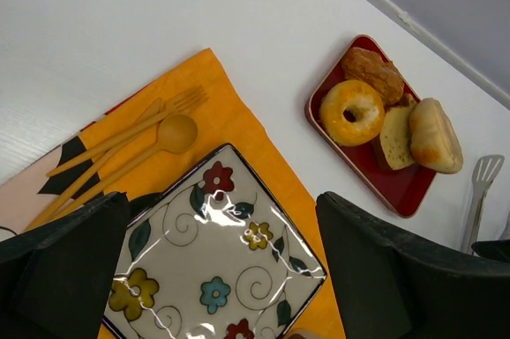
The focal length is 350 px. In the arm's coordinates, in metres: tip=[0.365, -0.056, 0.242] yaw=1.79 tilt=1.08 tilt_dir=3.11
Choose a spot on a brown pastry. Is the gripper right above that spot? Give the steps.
Brown pastry: at (363, 64)
Spot straight below the gripper: (138, 205)
Error right in the picture ≈ 0.282 m
Error up in the picture ≈ 0.187 m
Picture right, in the arm's axes = (cos(yaw), sin(yaw)) = (cos(1.79), sin(1.79)) = (-0.217, 0.976)
Picture up, in the arm's axes = (-sin(yaw), cos(yaw)) = (-0.976, -0.217)
Move = error right × picture right + error up × picture up = 0.282 × (-0.217, 0.976) + 0.187 × (-0.976, -0.217) = (-0.244, 0.235) m
Target = tip + move = (0.365, -0.056) + (-0.244, 0.235) = (0.121, 0.179) m
Distance to move = √((-0.244)² + 0.235²) = 0.339 m
Lined up (within 0.02 m)? 0.339 ≥ 0.02, so no
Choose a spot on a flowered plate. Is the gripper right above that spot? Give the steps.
Flowered plate: at (218, 271)
Spot straight below the gripper: (138, 205)
Error right in the picture ≈ 0.087 m
Error up in the picture ≈ -0.072 m
Picture right, in the arm's axes = (cos(yaw), sin(yaw)) = (cos(1.79), sin(1.79)) = (-0.217, 0.976)
Picture up, in the arm's axes = (-sin(yaw), cos(yaw)) = (-0.976, -0.217)
Move = error right × picture right + error up × picture up = 0.087 × (-0.217, 0.976) + (-0.072) × (-0.976, -0.217) = (0.051, 0.101) m
Target = tip + move = (0.365, -0.056) + (0.051, 0.101) = (0.416, 0.045) m
Distance to move = √(0.051² + 0.101²) = 0.113 m
Lined up (within 0.02 m)? 0.113 ≥ 0.02, so no
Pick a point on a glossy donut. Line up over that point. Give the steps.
Glossy donut: at (351, 112)
Spot straight below the gripper: (138, 205)
Error right in the picture ≈ 0.267 m
Error up in the picture ≈ 0.121 m
Picture right, in the arm's axes = (cos(yaw), sin(yaw)) = (cos(1.79), sin(1.79)) = (-0.217, 0.976)
Picture up, in the arm's axes = (-sin(yaw), cos(yaw)) = (-0.976, -0.217)
Move = error right × picture right + error up × picture up = 0.267 × (-0.217, 0.976) + 0.121 × (-0.976, -0.217) = (-0.176, 0.234) m
Target = tip + move = (0.365, -0.056) + (-0.176, 0.234) = (0.189, 0.178) m
Distance to move = √((-0.176)² + 0.234²) = 0.293 m
Lined up before the move (within 0.02 m)? 0.293 ≥ 0.02, so no
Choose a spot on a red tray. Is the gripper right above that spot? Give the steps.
Red tray: at (402, 187)
Spot straight below the gripper: (138, 205)
Error right in the picture ≈ 0.374 m
Error up in the picture ≈ 0.024 m
Picture right, in the arm's axes = (cos(yaw), sin(yaw)) = (cos(1.79), sin(1.79)) = (-0.217, 0.976)
Picture up, in the arm's axes = (-sin(yaw), cos(yaw)) = (-0.976, -0.217)
Move = error right × picture right + error up × picture up = 0.374 × (-0.217, 0.976) + 0.024 × (-0.976, -0.217) = (-0.105, 0.360) m
Target = tip + move = (0.365, -0.056) + (-0.105, 0.360) = (0.260, 0.304) m
Distance to move = √((-0.105)² + 0.360²) = 0.375 m
Lined up (within 0.02 m)? 0.375 ≥ 0.02, so no
